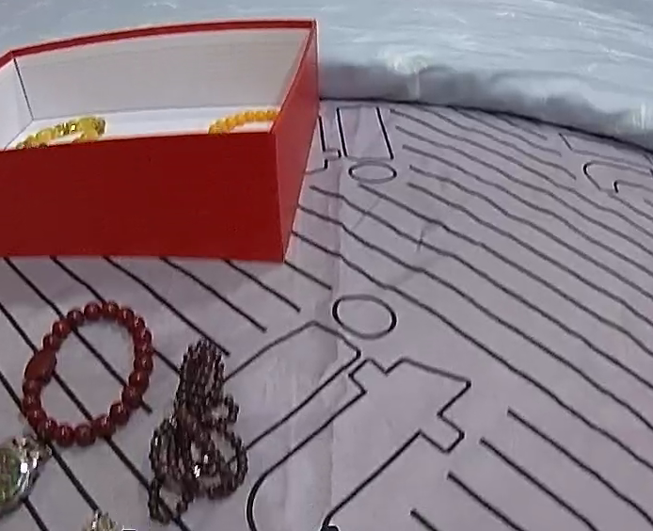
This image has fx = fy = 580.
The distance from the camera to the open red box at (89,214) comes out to 25.5 centimeters.
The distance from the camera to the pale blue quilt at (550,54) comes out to 45.2 centimeters.
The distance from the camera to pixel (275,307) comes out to 24.2 centimeters.
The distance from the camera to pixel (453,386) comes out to 21.2 centimeters.
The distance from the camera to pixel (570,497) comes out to 17.5 centimeters.
